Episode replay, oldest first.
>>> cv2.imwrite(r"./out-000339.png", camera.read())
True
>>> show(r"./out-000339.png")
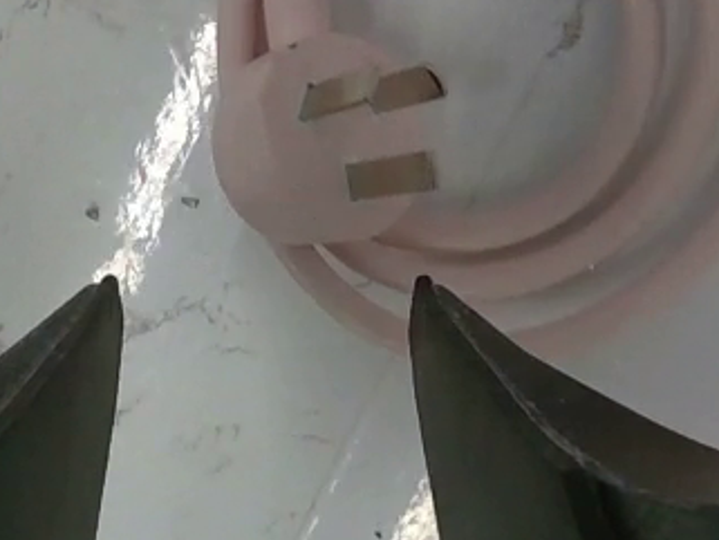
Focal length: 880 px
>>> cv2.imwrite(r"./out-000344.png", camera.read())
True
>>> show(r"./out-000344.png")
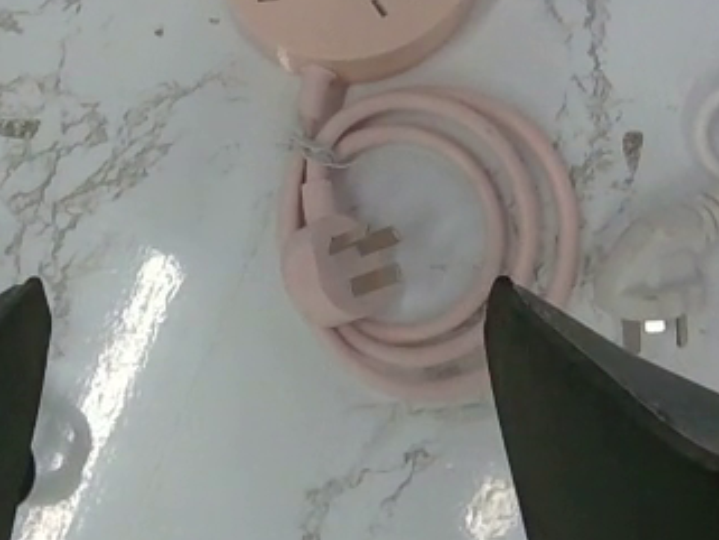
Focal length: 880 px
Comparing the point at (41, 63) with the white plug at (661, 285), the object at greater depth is the point at (41, 63).
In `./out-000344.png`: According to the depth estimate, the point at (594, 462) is 10.4 centimeters from the camera.
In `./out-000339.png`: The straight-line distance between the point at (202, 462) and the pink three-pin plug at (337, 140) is 8.8 centimeters.
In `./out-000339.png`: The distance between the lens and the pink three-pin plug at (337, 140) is 15.0 centimeters.
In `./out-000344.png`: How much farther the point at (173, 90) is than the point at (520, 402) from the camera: 20.2 centimeters.
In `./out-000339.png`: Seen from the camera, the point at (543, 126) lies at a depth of 17.1 centimeters.
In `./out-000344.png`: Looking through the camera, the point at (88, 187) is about 33.4 centimeters away.
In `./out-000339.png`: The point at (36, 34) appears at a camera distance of 17.9 centimeters.
